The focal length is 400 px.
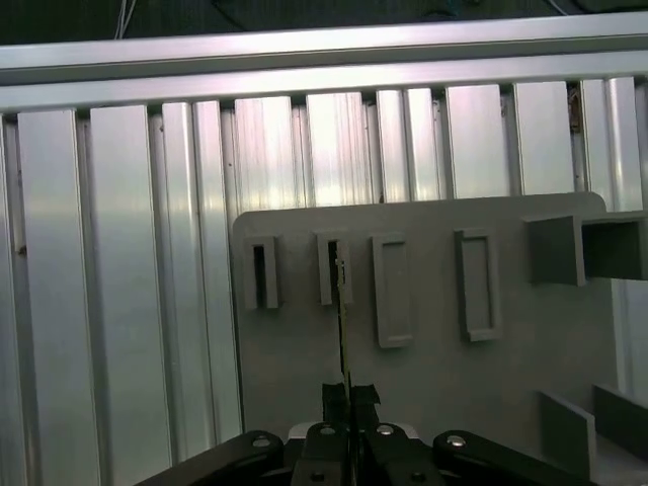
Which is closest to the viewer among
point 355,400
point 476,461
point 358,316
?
point 476,461

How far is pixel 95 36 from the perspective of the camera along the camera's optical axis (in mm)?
1052

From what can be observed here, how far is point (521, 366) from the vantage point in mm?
219

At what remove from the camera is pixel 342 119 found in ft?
0.74

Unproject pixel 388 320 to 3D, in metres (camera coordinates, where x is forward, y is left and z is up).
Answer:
(0.207, -0.034, -0.037)

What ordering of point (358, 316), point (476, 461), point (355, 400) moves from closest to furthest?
point (476, 461)
point (355, 400)
point (358, 316)

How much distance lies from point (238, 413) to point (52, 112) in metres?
0.20

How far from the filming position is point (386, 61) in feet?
0.75

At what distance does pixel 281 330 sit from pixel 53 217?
0.14 metres

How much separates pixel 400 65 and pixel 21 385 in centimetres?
27.6

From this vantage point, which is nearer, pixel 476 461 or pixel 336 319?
pixel 476 461

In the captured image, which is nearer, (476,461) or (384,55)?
(476,461)

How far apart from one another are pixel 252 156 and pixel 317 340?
0.11 meters

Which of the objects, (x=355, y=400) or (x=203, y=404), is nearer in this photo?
(x=355, y=400)

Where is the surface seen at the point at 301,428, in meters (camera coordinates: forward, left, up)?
(0.119, 0.006, -0.053)

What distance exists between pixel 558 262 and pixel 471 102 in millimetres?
101

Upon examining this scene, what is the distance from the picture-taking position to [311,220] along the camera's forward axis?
0.708 ft

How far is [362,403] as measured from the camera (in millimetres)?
143

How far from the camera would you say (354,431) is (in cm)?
12.9

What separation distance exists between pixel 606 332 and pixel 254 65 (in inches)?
9.78

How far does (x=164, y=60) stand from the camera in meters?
0.22

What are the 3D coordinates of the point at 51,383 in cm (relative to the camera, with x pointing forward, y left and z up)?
(21.8, 14.9, -7.4)

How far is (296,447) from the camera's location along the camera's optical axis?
0.11 meters
